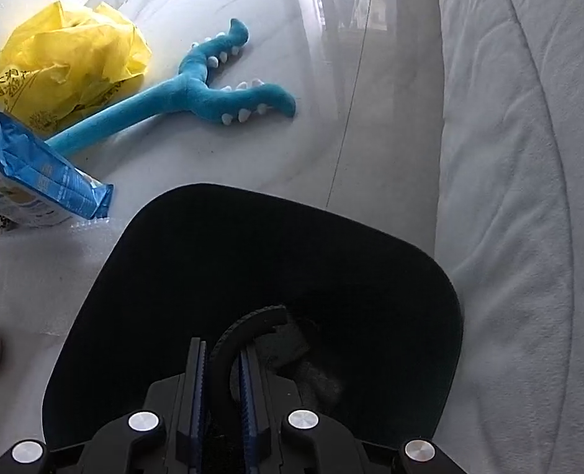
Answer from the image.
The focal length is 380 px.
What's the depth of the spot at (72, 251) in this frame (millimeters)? Approx. 539 mm
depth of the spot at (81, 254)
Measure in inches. Approx. 21.3 in
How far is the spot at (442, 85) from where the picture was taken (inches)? Approx. 23.6 in
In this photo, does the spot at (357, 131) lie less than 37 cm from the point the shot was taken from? No
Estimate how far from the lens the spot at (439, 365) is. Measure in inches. Approx. 7.4 in
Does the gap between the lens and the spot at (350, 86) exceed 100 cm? No
